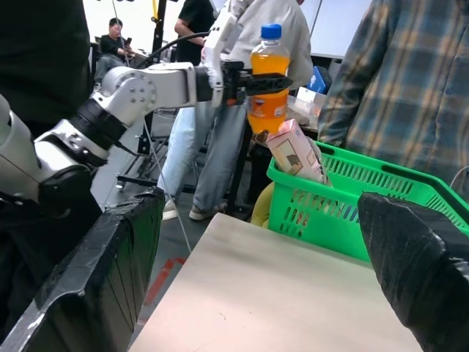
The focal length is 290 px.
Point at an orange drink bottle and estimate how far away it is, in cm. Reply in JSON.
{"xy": [267, 106], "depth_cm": 45.2}
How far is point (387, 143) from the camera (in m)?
0.841
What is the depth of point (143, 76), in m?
0.348
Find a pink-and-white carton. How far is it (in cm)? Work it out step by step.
Pixel: (297, 149)
Edges: (277, 132), (320, 183)
Size in the image = sqrt((320 - 277)^2 + (183 - 132)^2) = 67 px
Actual size ≈ 12.3 cm
Depth = focal length * actual size / size in the image = 290 * 12.3 / 67 = 53.2 cm
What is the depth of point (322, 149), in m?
0.739
